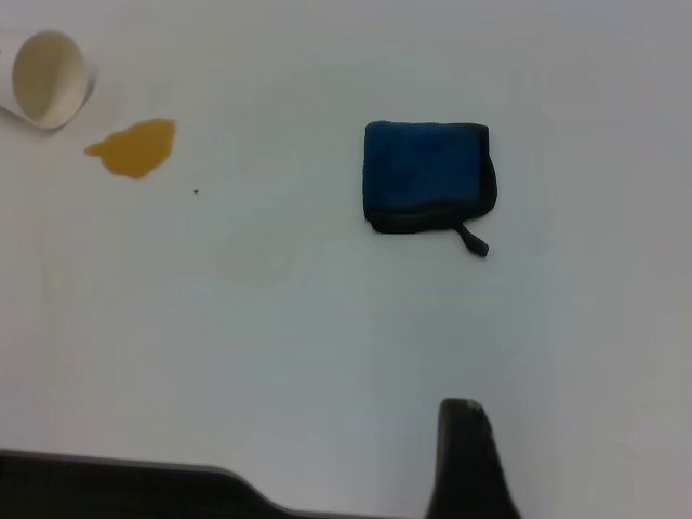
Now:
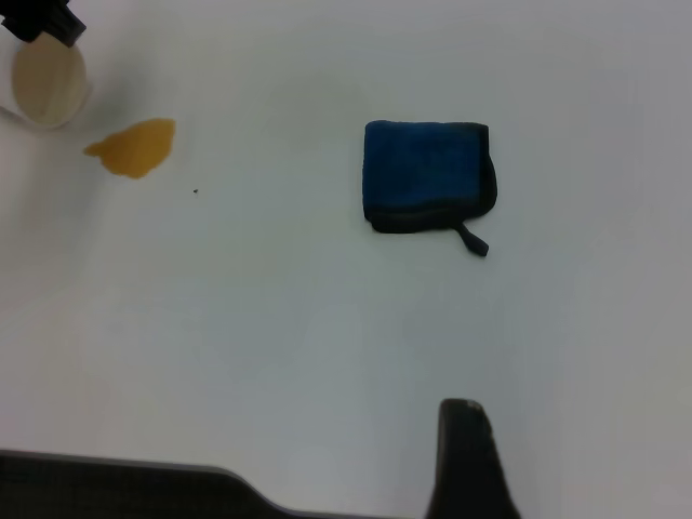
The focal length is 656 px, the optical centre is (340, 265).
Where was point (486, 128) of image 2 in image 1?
[486, 128]
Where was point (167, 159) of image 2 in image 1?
[167, 159]
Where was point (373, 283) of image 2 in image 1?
[373, 284]
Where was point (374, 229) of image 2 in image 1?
[374, 230]
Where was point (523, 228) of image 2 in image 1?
[523, 229]
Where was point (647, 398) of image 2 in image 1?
[646, 399]
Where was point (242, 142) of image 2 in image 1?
[242, 142]
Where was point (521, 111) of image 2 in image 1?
[521, 112]
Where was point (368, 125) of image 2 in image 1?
[368, 126]
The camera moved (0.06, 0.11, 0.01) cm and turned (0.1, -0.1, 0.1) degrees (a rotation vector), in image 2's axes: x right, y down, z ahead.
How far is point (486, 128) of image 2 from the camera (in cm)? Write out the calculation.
Match in image 1: (486, 128)
Lens distortion: small
Without the rotation = (486, 128) rotated by (-0.1, 0.1, -0.1) degrees = (487, 129)
Parallax in x = 487 - 486 = 1 px, too small to triangulate
Depth ≈ 61.2 cm
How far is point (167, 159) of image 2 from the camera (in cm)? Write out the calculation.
Match in image 1: (167, 159)
Lens distortion: small
Without the rotation = (167, 159) rotated by (-0.1, 0.1, -0.1) degrees = (168, 161)
Parallax in y = 161 - 159 = 2 px, too small to triangulate
Depth ≈ 61.4 cm
